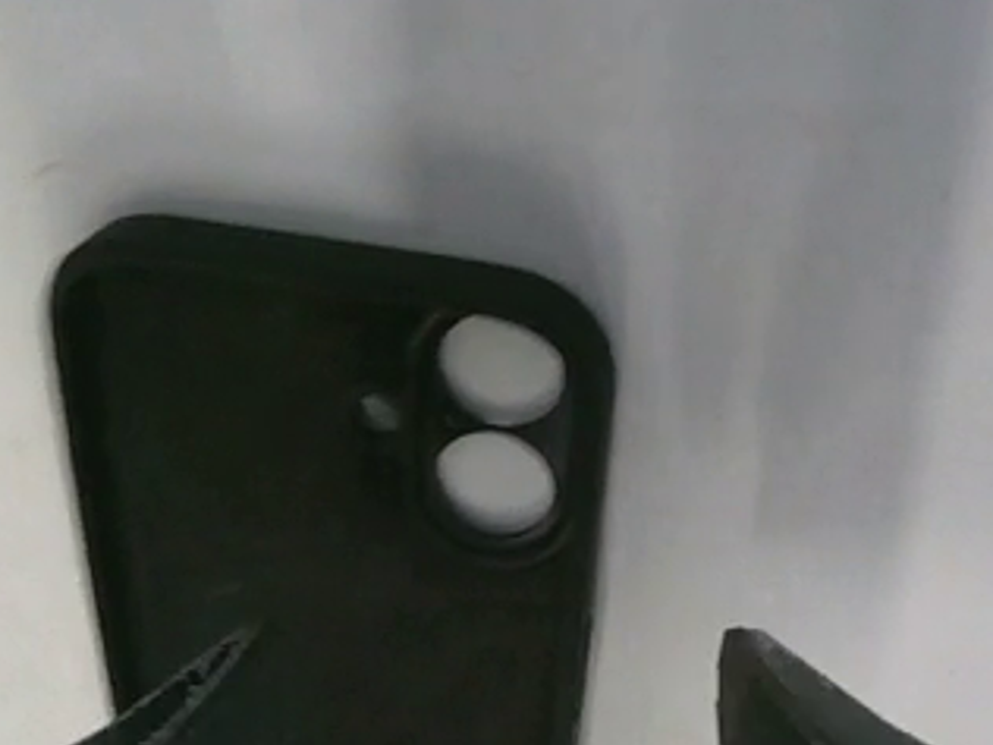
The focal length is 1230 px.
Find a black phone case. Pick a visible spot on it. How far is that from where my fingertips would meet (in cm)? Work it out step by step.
Where the fingertips would meet: at (500, 653), depth ≈ 14.9 cm
Black phone case: at (356, 605), depth ≈ 18.5 cm
Forward = object depth - fingertip depth = 18.5 - 14.9 = 3.6 cm
Right of the fingertips ≈ -2.2 cm
Down from the fingertips ≈ -0.3 cm
Total distance = √(forward² + right² + down²) = √(3.6² + (-2.2)² + (-0.3)²) = 4.2 cm
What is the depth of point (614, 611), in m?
0.179
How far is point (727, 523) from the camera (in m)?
0.166
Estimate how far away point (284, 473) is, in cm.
17.5
